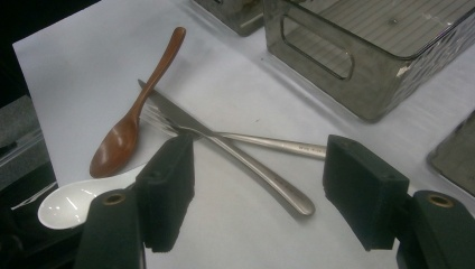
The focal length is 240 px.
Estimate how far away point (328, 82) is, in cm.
22.7
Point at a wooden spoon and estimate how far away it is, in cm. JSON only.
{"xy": [115, 148], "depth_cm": 23.2}
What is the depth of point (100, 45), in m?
0.356
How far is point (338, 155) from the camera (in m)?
0.089
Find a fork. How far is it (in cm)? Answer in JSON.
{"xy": [311, 150], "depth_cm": 21.2}
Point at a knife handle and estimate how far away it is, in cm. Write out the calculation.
Pixel: (294, 196)
Edges: (219, 137), (312, 212)
Size in the image = sqrt((312 - 219)^2 + (212 - 137)^2) = 119 px
Real size: about 10.3 cm
Depth = focal length * real size / size in the image = 240 * 10.3 / 119 = 20.8 cm
